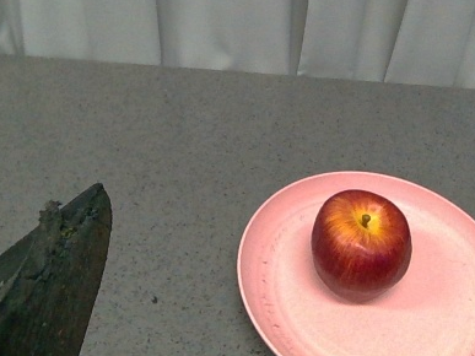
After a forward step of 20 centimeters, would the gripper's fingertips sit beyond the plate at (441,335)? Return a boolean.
True
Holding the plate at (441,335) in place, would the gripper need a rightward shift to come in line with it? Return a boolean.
True
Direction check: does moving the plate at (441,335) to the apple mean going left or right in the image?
left
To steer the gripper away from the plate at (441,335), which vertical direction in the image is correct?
up
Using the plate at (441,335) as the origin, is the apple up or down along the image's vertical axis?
up
